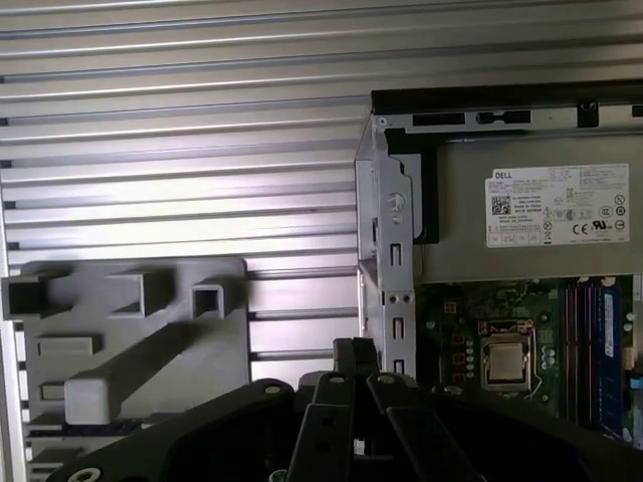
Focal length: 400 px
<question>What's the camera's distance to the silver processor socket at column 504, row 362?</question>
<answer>358 millimetres</answer>
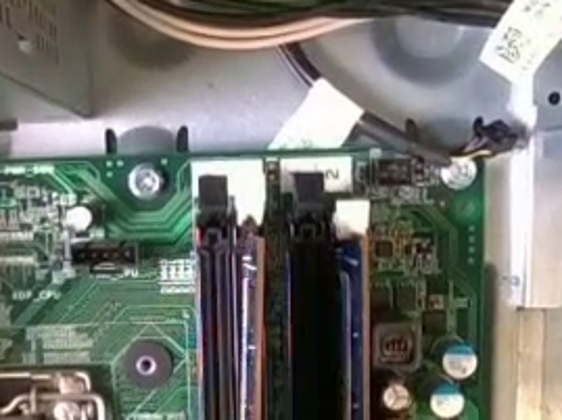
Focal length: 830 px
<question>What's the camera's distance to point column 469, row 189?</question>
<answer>199 millimetres</answer>
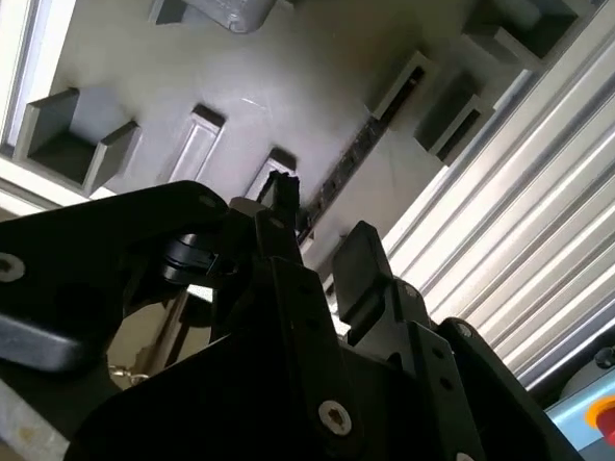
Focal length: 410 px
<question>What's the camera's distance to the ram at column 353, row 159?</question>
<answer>230 millimetres</answer>
